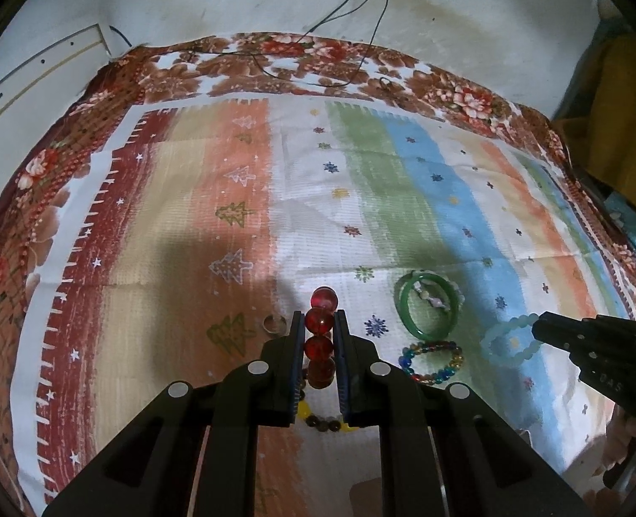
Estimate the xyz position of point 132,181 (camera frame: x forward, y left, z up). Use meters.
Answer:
(0.284, 0.262, 0.108)

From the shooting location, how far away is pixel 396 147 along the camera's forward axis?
1.411 feet

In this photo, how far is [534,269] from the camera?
328mm

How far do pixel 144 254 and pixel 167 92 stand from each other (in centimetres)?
46.3

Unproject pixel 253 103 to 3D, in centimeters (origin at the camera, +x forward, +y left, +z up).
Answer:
(43.6, 12.7, 30.8)

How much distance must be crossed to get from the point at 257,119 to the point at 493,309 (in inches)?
18.64

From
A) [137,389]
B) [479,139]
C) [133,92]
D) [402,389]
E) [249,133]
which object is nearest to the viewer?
[402,389]

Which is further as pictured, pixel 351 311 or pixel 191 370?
pixel 351 311

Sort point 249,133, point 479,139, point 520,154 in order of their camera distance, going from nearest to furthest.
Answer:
point 249,133, point 479,139, point 520,154

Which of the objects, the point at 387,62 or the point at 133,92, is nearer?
the point at 133,92

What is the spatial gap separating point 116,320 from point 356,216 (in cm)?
29.2

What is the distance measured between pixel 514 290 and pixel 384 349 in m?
0.237

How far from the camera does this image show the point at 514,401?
0.202m

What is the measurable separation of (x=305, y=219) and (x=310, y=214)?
1.1cm

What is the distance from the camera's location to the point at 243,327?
0.702 feet

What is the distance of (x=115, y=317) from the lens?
18.8cm

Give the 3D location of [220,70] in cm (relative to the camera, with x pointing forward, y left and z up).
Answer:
(50.3, 25.3, 48.4)

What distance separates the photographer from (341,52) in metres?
0.650

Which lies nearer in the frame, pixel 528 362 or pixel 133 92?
pixel 528 362

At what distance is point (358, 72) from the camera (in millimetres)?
620

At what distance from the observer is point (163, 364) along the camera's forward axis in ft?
0.586

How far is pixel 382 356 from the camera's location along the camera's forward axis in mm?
220

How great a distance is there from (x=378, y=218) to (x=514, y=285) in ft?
0.756
